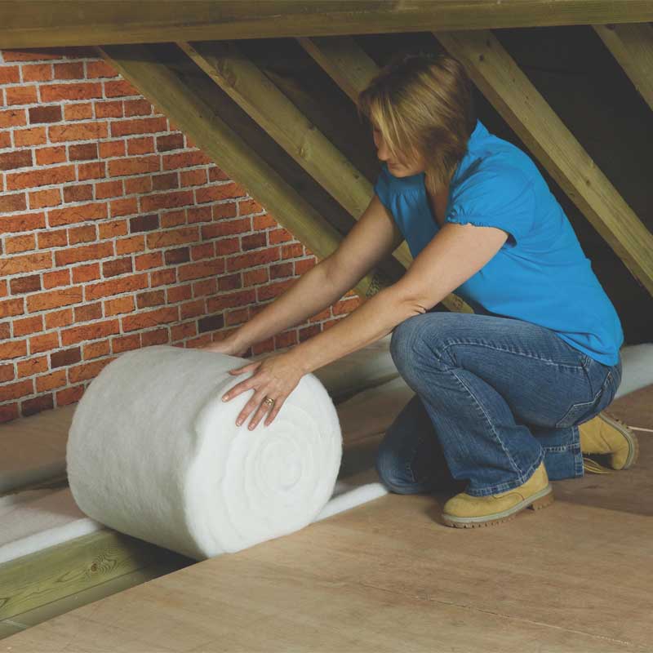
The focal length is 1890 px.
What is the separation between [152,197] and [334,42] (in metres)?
1.59

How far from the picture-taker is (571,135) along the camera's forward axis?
502 cm

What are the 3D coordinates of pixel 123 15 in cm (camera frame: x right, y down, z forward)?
(-56, -85, 518)

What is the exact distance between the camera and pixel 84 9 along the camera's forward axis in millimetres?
5332

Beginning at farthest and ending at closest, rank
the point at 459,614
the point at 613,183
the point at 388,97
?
the point at 613,183, the point at 388,97, the point at 459,614

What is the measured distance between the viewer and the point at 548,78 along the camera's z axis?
5261mm

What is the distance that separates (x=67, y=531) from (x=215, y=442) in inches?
26.7

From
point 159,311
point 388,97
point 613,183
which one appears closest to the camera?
point 388,97

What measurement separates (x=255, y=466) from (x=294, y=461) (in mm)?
142

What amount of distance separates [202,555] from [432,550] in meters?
0.48

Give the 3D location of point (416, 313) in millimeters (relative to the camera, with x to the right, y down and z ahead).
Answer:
(192, -29, 4026)

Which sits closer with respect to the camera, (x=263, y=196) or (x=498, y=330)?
(x=498, y=330)

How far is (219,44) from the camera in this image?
557 centimetres

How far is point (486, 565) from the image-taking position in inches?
149

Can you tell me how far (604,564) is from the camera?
12.3 feet

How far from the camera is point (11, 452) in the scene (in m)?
5.48

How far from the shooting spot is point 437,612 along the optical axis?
340cm

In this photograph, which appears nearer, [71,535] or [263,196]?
[71,535]

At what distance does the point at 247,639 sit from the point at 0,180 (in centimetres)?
295

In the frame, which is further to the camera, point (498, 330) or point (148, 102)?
point (148, 102)

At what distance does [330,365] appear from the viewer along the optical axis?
6.74m

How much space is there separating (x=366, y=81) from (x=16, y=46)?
46.9 inches

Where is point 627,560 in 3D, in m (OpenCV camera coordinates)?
(0.60, 0.47, 3.77)
